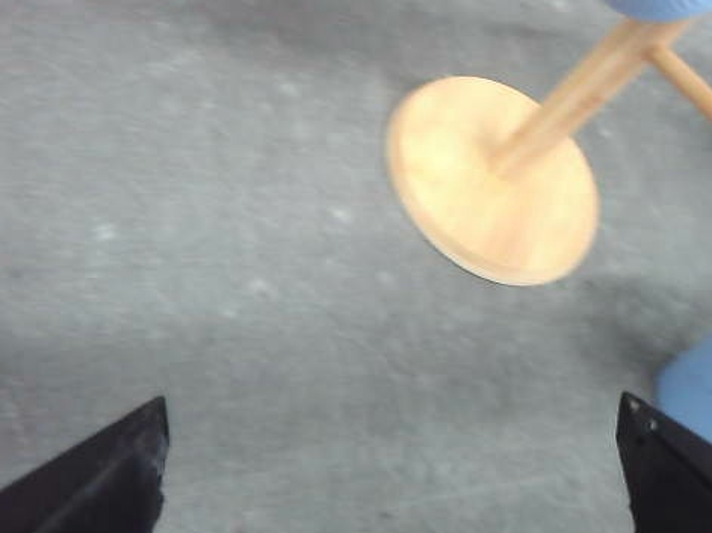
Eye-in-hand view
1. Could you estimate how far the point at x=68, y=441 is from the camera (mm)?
293 millimeters, roughly.
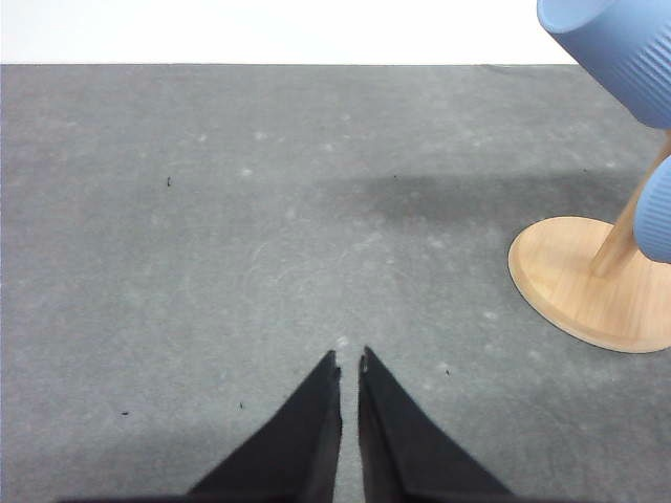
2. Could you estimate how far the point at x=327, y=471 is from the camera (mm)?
95 millimeters, roughly.
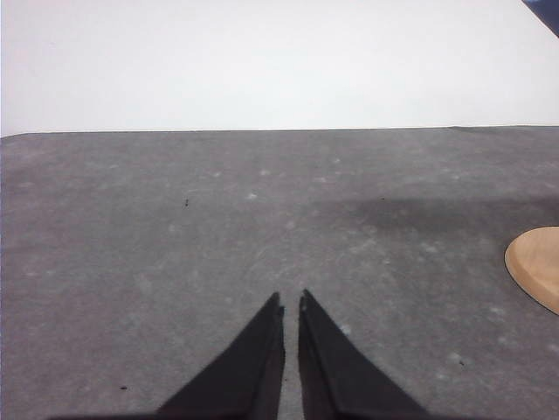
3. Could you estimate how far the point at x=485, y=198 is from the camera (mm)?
491 millimeters, roughly.
